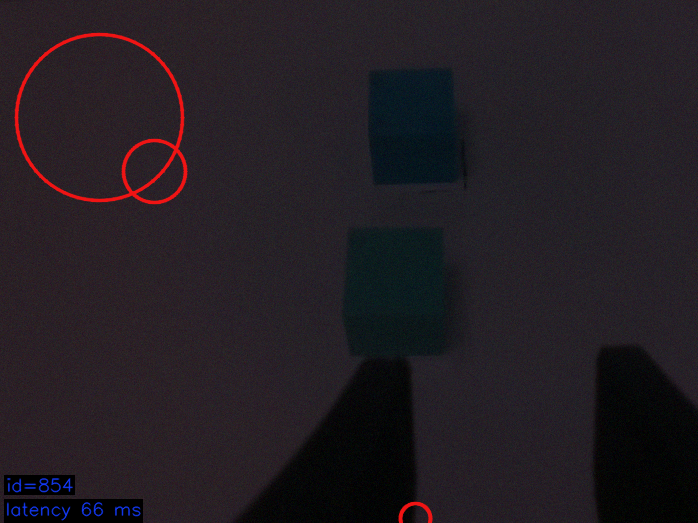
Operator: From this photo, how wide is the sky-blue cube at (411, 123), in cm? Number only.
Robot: 4.0
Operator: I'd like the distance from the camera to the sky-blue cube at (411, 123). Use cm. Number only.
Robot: 41.2
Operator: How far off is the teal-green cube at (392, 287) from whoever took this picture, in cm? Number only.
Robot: 36.3
